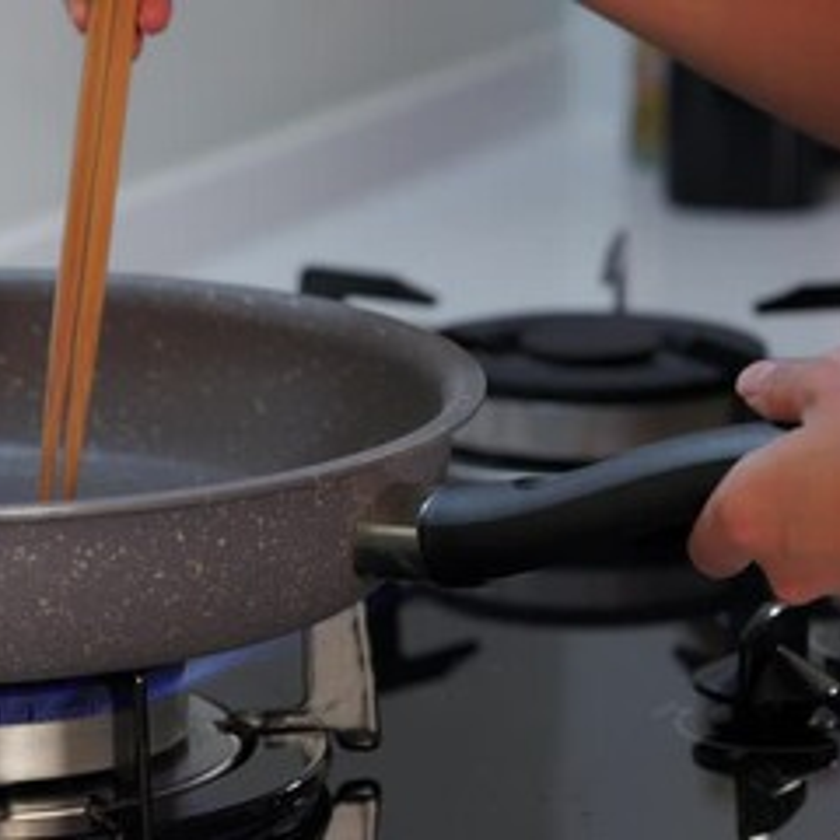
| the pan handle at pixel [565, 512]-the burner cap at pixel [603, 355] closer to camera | pan handle |
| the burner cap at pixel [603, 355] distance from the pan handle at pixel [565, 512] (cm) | 38.9 |
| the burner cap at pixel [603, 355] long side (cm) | 10.4 |
